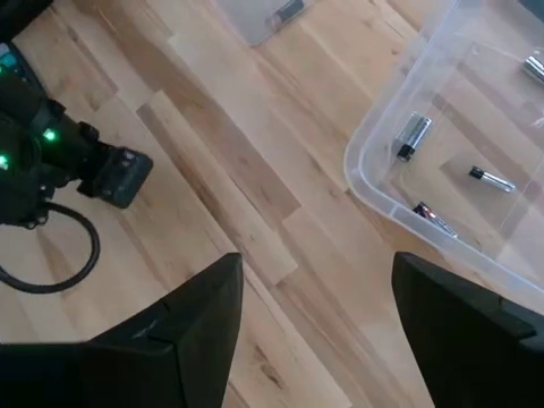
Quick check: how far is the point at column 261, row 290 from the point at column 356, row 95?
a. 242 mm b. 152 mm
a. 242 mm
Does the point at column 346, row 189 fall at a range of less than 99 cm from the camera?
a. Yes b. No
a. Yes
